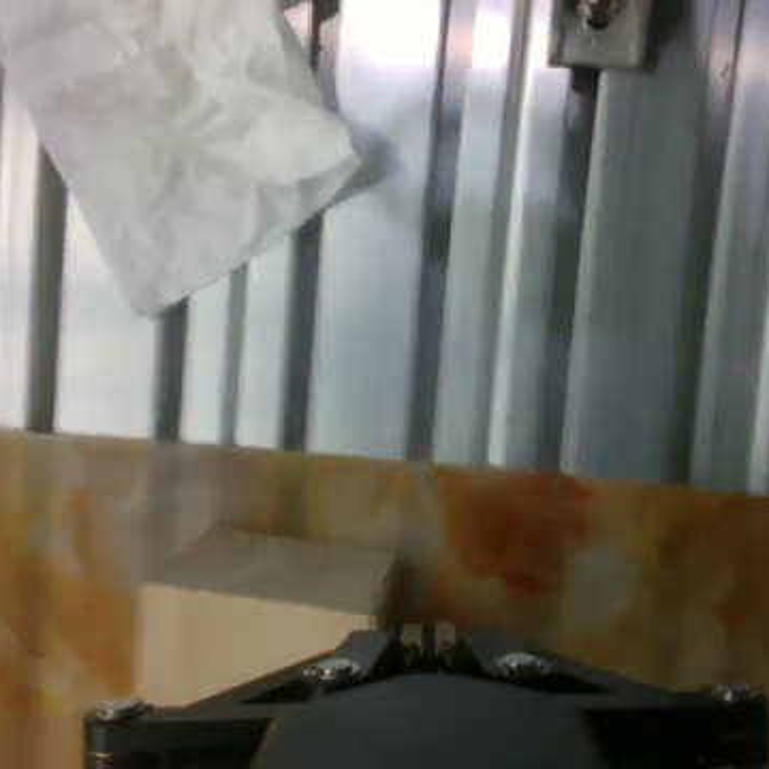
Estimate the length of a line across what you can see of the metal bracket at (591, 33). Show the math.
Actual size ~ 2.7 cm
Edge pixels: (552, 32), (646, 35)
Size in pixels = sqrt((646 - 552)**2 + (35 - 32)**2) = 94 px
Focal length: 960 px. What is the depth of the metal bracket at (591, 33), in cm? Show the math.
Distance from the camera = focal length * actual size / size in pixels = 960 * 2.7 / 94 = 27.6 cm
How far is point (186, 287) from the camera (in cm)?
29.6
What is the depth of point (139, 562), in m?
0.304
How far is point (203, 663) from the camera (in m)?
0.242
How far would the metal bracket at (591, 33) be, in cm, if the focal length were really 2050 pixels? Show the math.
Distance from the camera = focal length * actual size / size in pixels = 2050 * 2.7 / 94 = 58.9 cm
